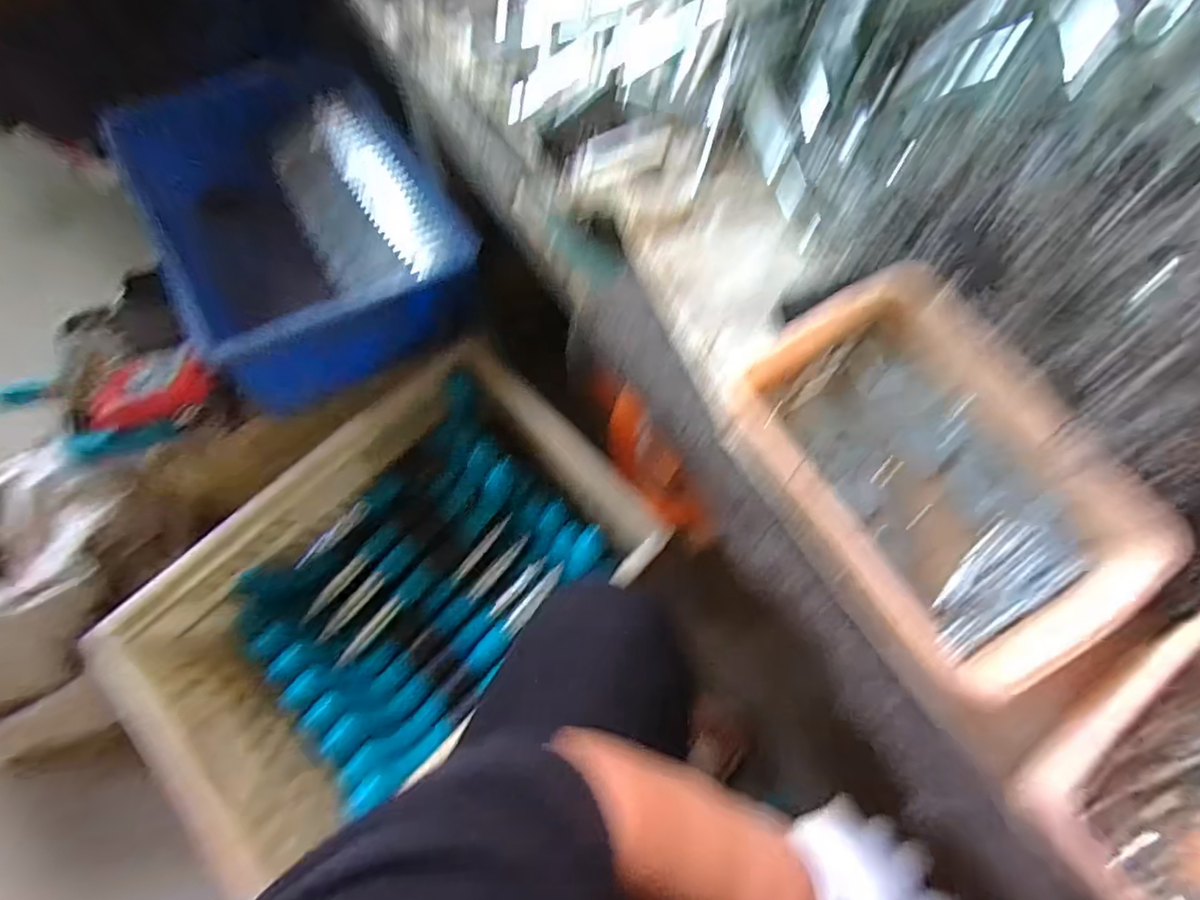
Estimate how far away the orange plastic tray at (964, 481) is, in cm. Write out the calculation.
Edges: (790, 323), (1101, 641)
Physical span ~ 24.0 cm
Apparent span = sqrt((1101 - 790)**2 + (641 - 323)**2) = 445 px
Focal length ~ 550 px
Distance = focal length * physical span / apparent span = 550 * 24.0 / 445 = 29.7 cm
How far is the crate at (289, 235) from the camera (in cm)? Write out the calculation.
Edges: (233, 70), (367, 379)
Physical span ~ 39.5 cm
Apparent span = sqrt((367 - 233)**2 + (379 - 70)**2) = 337 px
Distance = focal length * physical span / apparent span = 550 * 39.5 / 337 = 64.5 cm
